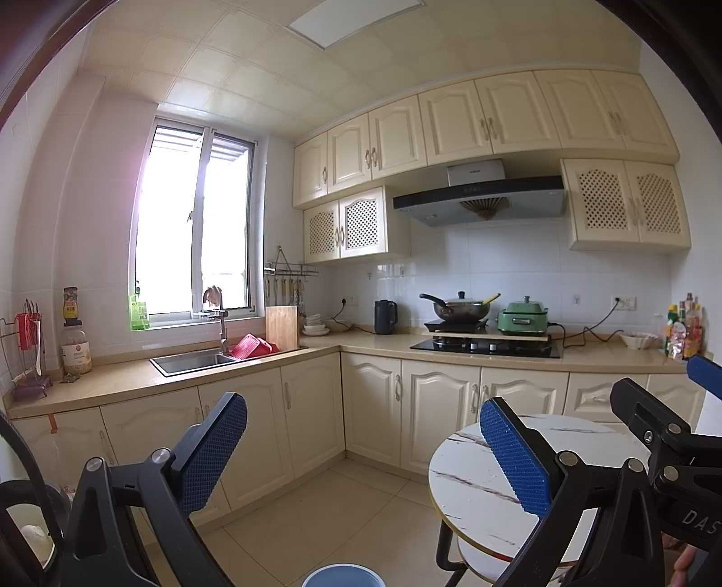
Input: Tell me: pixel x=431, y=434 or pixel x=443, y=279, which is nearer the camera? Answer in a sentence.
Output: I'd say pixel x=431, y=434.
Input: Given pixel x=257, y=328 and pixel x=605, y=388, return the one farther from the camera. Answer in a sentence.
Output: Pixel x=257, y=328 is more distant.
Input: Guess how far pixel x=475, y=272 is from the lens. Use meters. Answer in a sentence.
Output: I'd estimate 1.82 m.
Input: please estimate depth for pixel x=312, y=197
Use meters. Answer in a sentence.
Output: That's 2.03 m.
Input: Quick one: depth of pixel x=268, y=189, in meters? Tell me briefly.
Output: Roughly 1.95 m.
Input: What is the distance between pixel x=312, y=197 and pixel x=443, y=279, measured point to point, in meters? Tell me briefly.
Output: ~1.14 m
